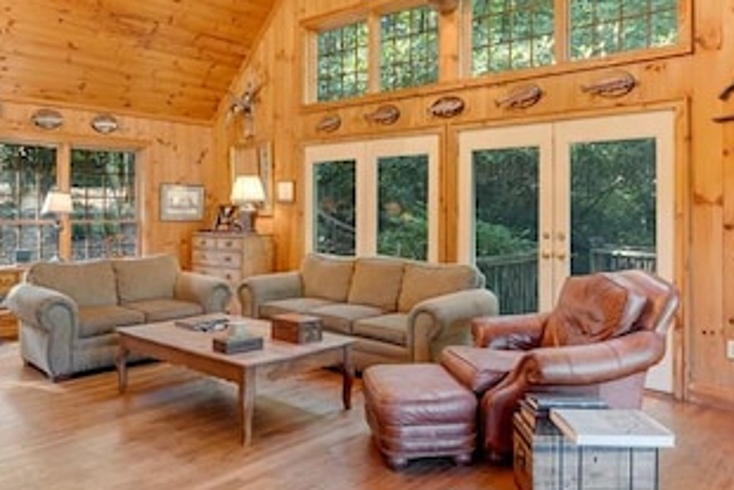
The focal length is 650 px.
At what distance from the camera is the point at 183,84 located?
7115 millimetres

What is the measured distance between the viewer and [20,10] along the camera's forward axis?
5.50 metres

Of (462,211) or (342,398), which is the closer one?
(342,398)

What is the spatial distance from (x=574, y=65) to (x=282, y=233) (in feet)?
11.6

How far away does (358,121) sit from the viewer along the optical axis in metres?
6.30

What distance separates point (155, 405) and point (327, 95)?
3.79m

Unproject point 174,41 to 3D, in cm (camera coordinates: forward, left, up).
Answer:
(660, 199, 210)

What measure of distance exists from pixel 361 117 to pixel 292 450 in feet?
12.0

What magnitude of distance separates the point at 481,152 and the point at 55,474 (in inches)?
150

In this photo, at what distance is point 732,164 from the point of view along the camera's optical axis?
13.8 ft

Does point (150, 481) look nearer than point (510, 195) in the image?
Yes

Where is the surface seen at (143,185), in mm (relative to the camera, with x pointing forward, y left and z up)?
(7280, 2515, 679)

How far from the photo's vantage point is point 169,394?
4438 mm

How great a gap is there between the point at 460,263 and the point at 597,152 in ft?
4.60

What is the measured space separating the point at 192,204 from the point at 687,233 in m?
5.34

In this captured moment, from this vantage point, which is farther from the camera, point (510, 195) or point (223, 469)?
point (510, 195)

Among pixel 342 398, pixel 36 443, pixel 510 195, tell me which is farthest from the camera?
pixel 510 195

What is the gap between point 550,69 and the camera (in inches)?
195

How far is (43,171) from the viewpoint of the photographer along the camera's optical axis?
6643 mm

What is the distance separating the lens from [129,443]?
11.6 ft

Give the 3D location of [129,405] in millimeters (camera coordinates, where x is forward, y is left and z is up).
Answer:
(4184, 1512, -1011)

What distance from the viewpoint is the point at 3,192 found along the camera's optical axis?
636 centimetres

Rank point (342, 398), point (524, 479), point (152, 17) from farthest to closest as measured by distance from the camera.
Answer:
point (152, 17) > point (342, 398) > point (524, 479)
